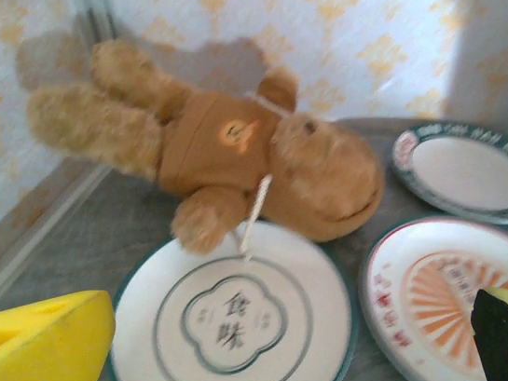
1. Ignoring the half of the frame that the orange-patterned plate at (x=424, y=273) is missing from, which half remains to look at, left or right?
right
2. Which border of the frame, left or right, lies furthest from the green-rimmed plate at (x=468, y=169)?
left
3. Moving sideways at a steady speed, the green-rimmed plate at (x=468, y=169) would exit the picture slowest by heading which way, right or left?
left
